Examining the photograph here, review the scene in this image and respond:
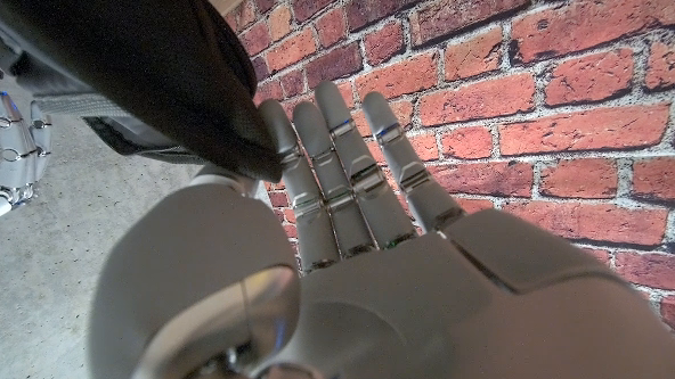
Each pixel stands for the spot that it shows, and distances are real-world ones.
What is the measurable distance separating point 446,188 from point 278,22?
580mm

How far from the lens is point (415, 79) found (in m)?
0.509

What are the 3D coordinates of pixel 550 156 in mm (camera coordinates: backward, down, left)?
(-427, -49, -344)

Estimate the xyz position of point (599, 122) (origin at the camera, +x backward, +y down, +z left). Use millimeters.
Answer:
(-379, -88, -373)

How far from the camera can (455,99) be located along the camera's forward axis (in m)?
0.477

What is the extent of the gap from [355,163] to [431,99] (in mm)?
451

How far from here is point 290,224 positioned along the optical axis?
1.003 metres

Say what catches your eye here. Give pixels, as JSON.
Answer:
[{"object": "dark fabric", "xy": [139, 60]}]

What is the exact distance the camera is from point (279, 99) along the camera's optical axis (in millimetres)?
785

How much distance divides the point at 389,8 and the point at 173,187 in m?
0.806

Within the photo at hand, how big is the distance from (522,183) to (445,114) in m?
0.176

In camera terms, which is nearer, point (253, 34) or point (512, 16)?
point (512, 16)

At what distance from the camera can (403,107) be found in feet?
1.779

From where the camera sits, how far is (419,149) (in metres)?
0.554

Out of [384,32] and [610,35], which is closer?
[610,35]

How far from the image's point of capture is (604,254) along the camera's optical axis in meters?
0.420

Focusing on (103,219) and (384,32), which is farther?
(103,219)

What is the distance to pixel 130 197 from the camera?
2.454 ft
